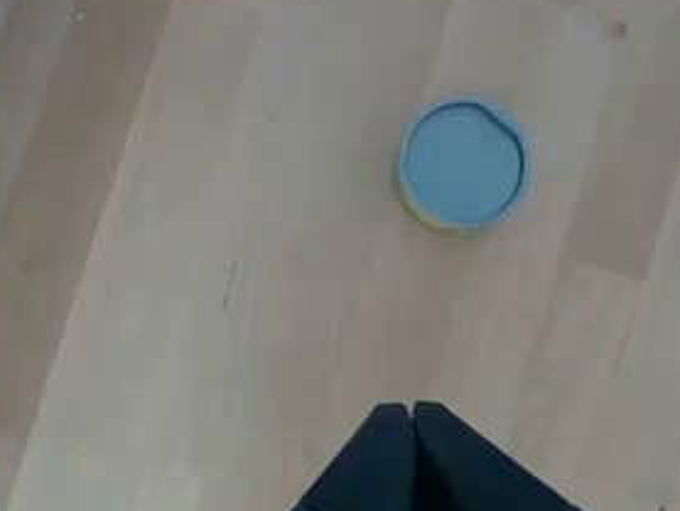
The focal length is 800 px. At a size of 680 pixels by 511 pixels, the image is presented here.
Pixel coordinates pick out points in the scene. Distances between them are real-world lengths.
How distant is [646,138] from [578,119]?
0.04m

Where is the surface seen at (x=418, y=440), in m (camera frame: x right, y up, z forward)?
(0.009, -0.021, 0.091)

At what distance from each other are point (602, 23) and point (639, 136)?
65 mm

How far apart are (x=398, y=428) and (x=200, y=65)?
36.2 centimetres

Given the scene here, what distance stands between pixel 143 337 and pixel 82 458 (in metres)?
0.07

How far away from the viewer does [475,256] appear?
42.4cm

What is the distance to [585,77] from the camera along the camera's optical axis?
436mm

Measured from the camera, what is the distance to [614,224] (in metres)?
0.43

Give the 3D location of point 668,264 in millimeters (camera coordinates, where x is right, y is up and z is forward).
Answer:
(176, -5, 429)

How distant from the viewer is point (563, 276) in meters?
0.43

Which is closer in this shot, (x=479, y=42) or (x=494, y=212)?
(x=494, y=212)

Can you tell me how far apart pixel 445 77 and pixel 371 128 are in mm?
49

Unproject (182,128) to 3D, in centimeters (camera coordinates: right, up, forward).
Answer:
(-8.3, 6.6, 42.2)

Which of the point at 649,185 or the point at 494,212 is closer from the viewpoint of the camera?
the point at 494,212

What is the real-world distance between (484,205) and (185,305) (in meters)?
0.16

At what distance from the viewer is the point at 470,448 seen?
0.09 metres

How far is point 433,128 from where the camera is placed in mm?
400

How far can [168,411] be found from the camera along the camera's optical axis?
409 mm

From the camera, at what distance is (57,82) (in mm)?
421

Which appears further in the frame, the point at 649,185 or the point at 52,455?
the point at 649,185

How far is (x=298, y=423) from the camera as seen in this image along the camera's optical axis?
16.22 inches
